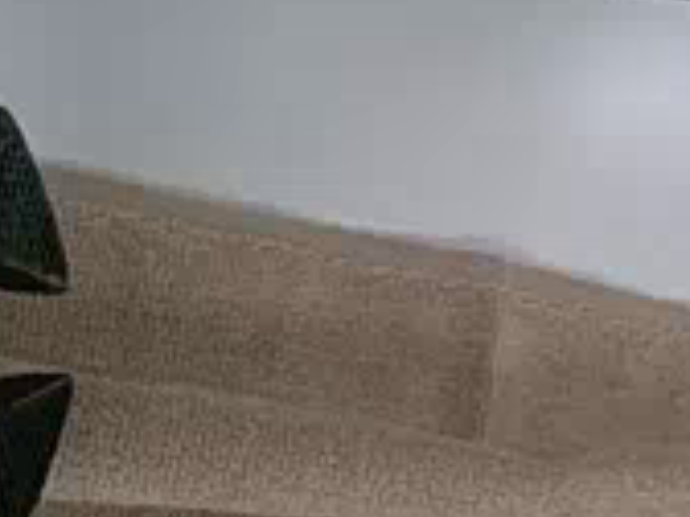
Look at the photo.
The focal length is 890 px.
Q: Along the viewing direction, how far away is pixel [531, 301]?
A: Approx. 26.8 cm
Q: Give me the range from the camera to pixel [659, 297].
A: Approx. 28.8 cm
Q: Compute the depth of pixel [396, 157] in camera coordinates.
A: Approx. 26.9 cm
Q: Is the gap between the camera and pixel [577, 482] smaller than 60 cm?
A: Yes
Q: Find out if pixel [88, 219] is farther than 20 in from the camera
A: No
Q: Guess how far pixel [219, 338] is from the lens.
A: Approx. 24.4 cm
